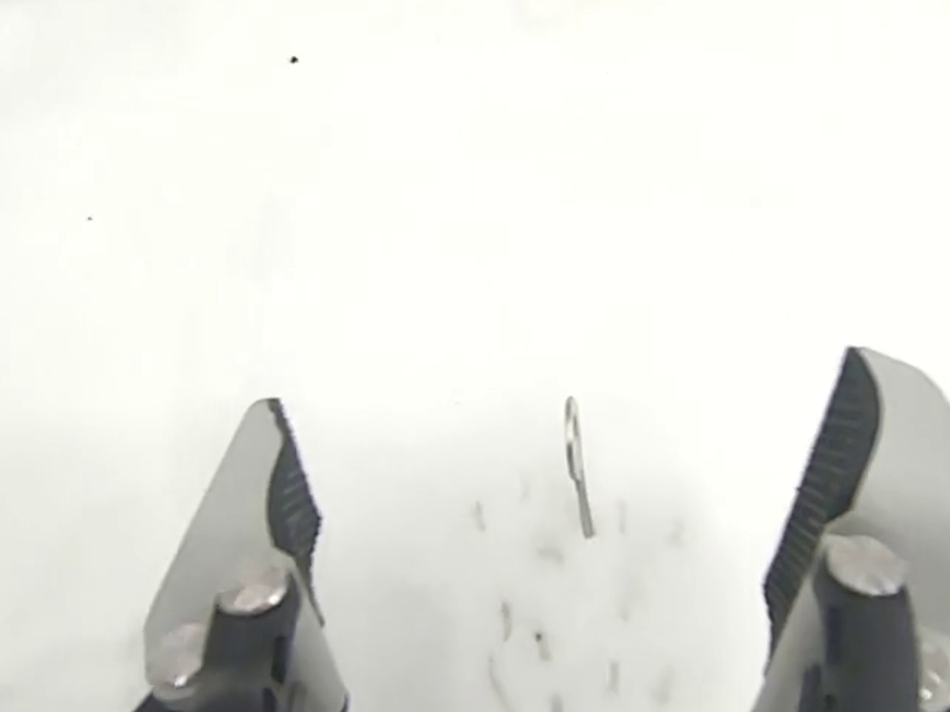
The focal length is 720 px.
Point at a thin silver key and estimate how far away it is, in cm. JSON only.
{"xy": [578, 480], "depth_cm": 17.3}
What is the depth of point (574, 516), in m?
0.171
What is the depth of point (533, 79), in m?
0.207
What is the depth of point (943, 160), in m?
0.216
